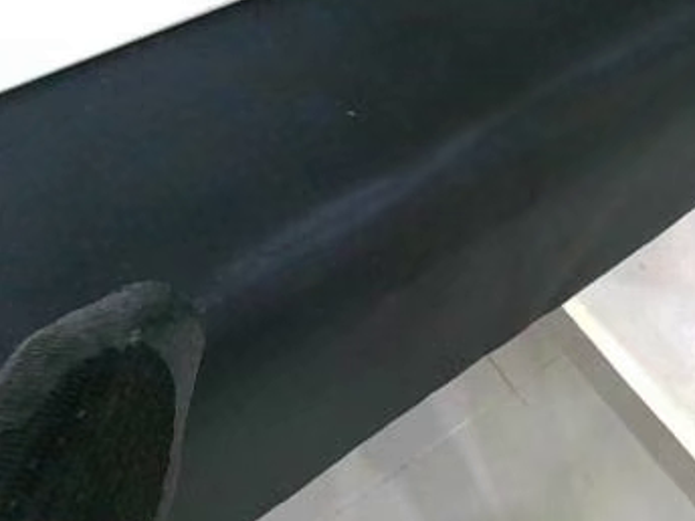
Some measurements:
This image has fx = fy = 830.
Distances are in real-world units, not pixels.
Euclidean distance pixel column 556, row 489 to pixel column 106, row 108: 73 centimetres
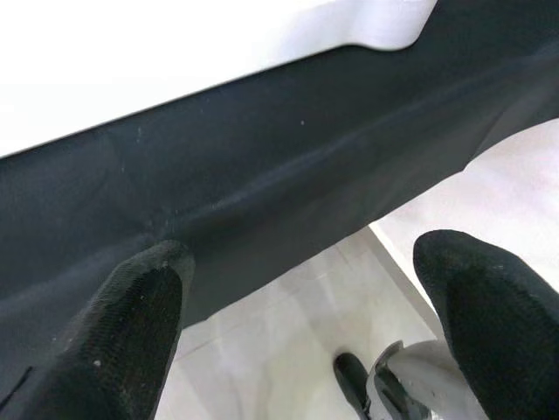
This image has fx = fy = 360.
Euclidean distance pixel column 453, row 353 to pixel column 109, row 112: 20 centimetres
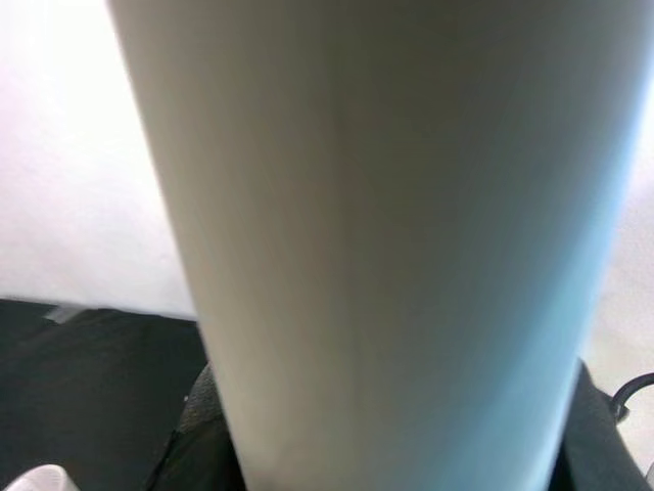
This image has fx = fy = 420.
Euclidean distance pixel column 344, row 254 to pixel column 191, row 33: 4 centimetres
